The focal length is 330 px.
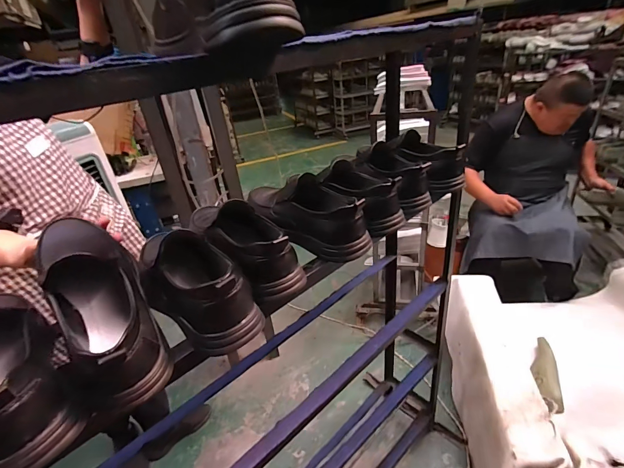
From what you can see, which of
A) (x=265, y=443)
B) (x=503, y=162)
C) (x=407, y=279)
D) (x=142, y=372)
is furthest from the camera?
(x=407, y=279)

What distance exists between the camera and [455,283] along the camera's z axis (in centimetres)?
139.8

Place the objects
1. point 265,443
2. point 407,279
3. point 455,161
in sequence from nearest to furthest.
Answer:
point 265,443, point 455,161, point 407,279

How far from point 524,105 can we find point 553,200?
454 millimetres

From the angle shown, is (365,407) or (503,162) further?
(503,162)

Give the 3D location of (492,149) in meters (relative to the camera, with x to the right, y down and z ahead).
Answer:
(0.859, -0.403, 1.583)

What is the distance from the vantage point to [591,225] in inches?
82.97

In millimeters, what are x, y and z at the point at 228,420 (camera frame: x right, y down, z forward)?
(-338, 754, 1341)

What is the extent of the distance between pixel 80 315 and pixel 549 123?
1.713m

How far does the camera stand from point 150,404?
1192mm

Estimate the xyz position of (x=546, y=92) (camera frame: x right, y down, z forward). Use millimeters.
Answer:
(966, -581, 1367)

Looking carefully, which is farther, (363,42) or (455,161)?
(455,161)

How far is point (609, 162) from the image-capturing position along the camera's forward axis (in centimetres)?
176.2

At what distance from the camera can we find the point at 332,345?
64.40 inches

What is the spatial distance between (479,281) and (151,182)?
1.797 metres

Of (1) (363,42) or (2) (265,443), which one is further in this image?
(2) (265,443)

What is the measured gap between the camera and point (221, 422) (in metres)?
1.333

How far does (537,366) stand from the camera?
1124mm

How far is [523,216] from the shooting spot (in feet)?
4.805

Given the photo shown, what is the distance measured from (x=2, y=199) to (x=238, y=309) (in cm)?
67.4

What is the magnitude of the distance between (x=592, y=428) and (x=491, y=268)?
92.9cm

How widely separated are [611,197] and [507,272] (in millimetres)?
571

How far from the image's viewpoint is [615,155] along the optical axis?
5.635 ft
